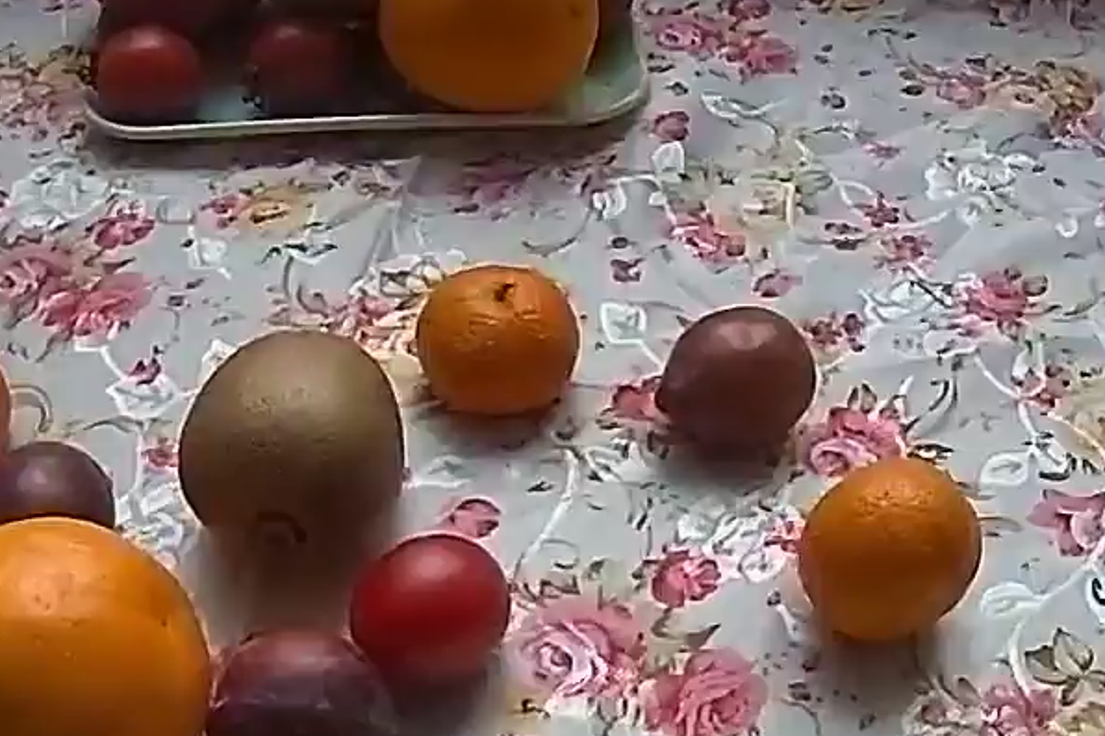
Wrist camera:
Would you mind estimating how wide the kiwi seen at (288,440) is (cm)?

4.9 centimeters.

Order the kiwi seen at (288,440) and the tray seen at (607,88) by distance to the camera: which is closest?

The kiwi.

